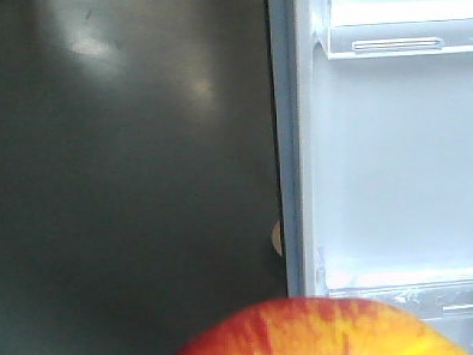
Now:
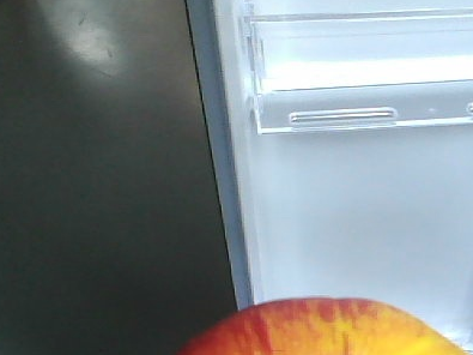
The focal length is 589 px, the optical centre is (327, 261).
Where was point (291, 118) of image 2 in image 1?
[354, 45]
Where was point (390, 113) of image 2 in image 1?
[437, 42]
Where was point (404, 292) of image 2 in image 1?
[434, 225]
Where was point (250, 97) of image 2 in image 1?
[315, 32]
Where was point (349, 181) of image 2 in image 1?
[392, 114]
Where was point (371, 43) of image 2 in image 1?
out of view
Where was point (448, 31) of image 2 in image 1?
out of view
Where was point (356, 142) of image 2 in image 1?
[401, 76]
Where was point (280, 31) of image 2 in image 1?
out of view
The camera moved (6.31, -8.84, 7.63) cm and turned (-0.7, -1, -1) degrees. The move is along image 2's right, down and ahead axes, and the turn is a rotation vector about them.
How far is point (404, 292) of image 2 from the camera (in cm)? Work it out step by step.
Match in image 1: (434, 225)
Lens distortion: small
Corrected for the turn = (434, 225) rotated by (0.7, 1, 1) degrees = (445, 220)
Disparity in y = 220 - 292 = -72 px
Pixels from centre = 220 - 261 = -41 px
Depth = (focal length * move down - pixels from centre * move ahead) / disparity = (589 * (-8.84) - (-41) * 7.63) / (-72) = (-5206.76 - (-312.83)) / (-72) = -4893.93 / (-72) = 68.0 cm
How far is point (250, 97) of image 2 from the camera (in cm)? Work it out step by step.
Match in image 1: (315, 32)
Lens distortion: small
Corrected for the turn = (315, 32) rotated by (0.7, 1, 1) degrees = (329, 24)
Disparity in x = 329 - 250 = 79 px
Pixels from centre = 329 - 327 = 2 px
Depth = (focal length * move right - pixels from centre * move ahead) / disparity = (589 * 6.31 - 2 * 7.63) / 79 = (3716.59 - 15.26) / 79 = 3701.33 / 79 = 46.9 cm
